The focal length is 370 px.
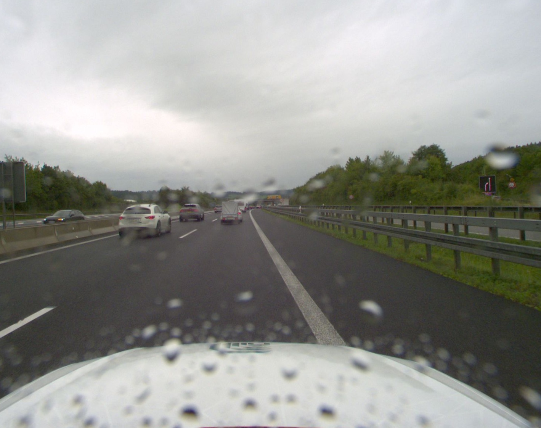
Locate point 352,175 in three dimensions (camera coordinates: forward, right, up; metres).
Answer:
(80.79, 17.03, 8.22)

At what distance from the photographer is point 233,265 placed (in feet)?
30.0

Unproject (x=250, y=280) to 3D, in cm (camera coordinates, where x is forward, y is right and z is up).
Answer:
(745, -43, -130)

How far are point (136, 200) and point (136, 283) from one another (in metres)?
10.5

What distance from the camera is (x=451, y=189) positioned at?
3987 cm

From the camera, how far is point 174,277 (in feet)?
25.0

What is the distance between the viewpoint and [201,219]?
35167 mm

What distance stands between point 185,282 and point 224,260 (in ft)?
9.56

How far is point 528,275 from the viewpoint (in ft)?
28.8

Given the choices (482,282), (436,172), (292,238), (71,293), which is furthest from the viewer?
(436,172)

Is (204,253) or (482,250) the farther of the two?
(204,253)

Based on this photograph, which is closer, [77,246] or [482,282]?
[482,282]

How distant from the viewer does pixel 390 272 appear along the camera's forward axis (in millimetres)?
8267

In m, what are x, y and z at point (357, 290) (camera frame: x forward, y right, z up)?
(6.65, 1.46, -1.30)

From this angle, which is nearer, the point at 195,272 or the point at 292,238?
the point at 195,272

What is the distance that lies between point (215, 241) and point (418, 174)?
47.5 meters

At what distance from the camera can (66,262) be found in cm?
957

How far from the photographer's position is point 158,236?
57.8 ft

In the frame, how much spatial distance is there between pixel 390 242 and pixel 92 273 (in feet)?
35.7

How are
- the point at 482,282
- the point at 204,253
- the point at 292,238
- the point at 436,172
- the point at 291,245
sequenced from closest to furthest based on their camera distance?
the point at 482,282 → the point at 204,253 → the point at 291,245 → the point at 292,238 → the point at 436,172

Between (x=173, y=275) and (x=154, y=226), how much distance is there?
992 centimetres

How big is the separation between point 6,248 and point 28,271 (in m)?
4.41

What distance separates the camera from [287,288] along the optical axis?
6.62 meters
